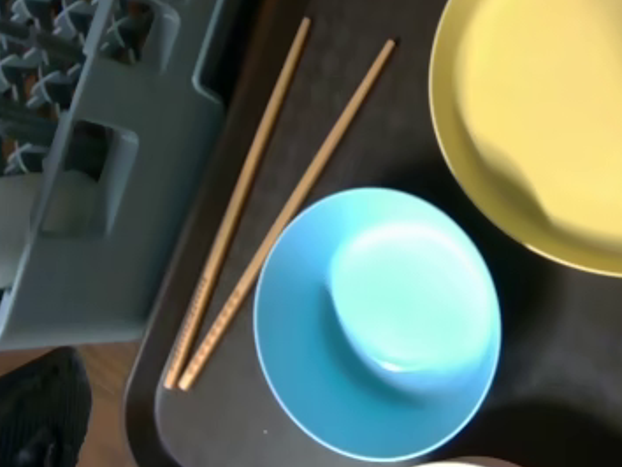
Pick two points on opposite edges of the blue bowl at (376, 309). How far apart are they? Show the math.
Actual span: about 12.1 cm
Opposite edges: (377, 188), (377, 460)
Apparent span = 460 - 188 = 272 px
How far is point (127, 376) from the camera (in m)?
0.36
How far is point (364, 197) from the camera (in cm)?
26.6
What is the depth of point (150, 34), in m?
0.30
